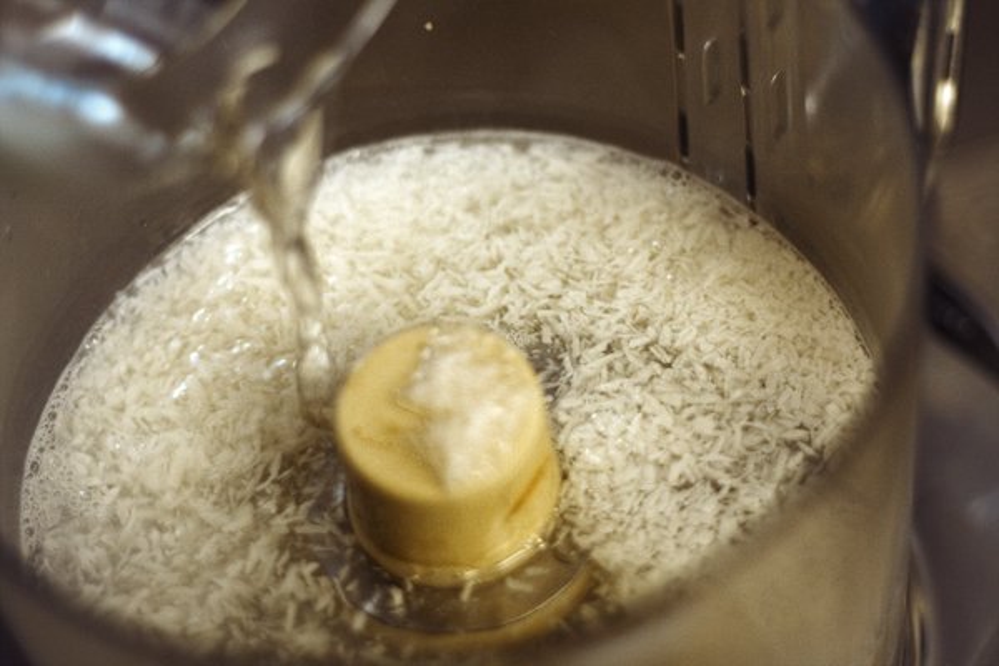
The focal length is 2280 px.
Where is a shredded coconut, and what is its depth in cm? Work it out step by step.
Location: (395, 253)
Edge pixels: (29, 473), (828, 293)
Apparent size = √((828 - 29)² + (473 - 293)²) = 819 px
True size ≈ 16.9 cm
Depth = focal length · true size / apparent size = 2280 · 16.9 / 819 = 47.0 cm
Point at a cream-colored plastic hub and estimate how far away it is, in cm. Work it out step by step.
Location: (445, 455)
Edge pixels: (428, 328), (465, 581)
Apparent size = √((465 - 428)² + (581 - 328)²) = 256 px
True size ≈ 4.6 cm
Depth = focal length · true size / apparent size = 2280 · 4.6 / 256 = 41.0 cm
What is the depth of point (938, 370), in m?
0.494
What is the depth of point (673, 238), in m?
0.492
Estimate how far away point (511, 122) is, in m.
0.528
